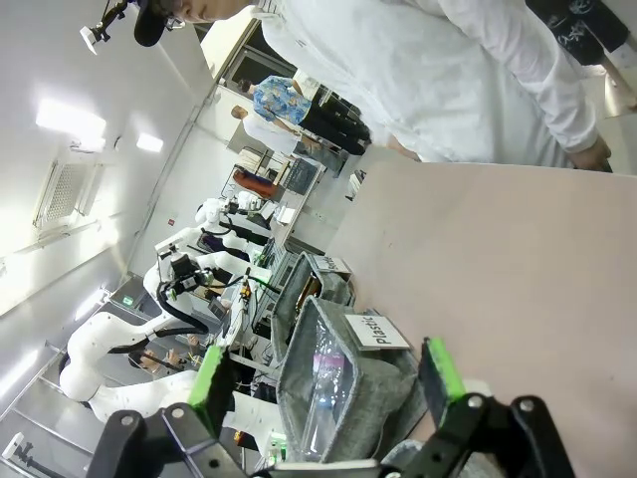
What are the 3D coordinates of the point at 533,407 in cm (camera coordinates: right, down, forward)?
(6.6, 4.9, 8.8)

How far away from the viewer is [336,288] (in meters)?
0.758

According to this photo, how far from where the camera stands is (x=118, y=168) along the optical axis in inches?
139.40

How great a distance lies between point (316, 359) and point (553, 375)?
0.454 metres

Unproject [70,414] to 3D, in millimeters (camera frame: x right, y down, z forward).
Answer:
(-2566, 1746, 2786)

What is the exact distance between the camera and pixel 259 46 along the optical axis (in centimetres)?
497.2

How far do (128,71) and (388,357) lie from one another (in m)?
3.367

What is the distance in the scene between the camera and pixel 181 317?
90.4 cm

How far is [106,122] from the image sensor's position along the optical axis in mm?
2763

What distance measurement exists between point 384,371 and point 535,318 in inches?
7.54

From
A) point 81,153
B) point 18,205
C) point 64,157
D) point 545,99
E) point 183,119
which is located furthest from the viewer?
point 183,119

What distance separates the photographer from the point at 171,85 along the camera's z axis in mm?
3831

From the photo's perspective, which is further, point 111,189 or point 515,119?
point 111,189

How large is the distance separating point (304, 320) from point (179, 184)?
4964 mm

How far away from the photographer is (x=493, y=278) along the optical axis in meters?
0.406

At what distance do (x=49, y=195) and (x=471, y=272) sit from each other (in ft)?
9.849

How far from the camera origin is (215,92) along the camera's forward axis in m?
5.032

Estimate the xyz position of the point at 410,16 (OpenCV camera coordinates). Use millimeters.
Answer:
(143, -353, 459)

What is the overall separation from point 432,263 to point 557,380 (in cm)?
30.5

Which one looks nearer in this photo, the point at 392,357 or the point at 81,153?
the point at 392,357

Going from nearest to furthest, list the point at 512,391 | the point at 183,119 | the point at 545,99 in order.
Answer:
the point at 512,391 → the point at 545,99 → the point at 183,119

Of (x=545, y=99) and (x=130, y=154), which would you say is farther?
(x=130, y=154)

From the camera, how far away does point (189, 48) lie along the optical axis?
3.733m
